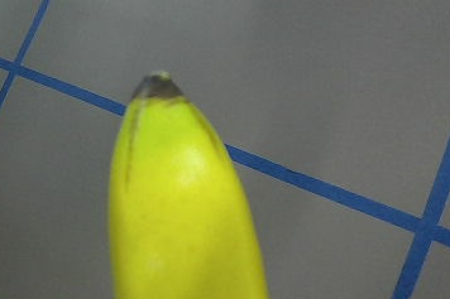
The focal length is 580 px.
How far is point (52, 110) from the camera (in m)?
0.550
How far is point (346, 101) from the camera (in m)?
0.415
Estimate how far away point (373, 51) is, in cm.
41.6
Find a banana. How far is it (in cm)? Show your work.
Pixel: (191, 290)
Opposite edges: (111, 251), (254, 233)
Apparent size = √((254 − 111)² + (251 − 233)²) = 144 px
True size ≈ 3.4 cm
Distance = focal length × true size ÷ apparent size = 580 × 3.4 ÷ 144 = 13.7 cm
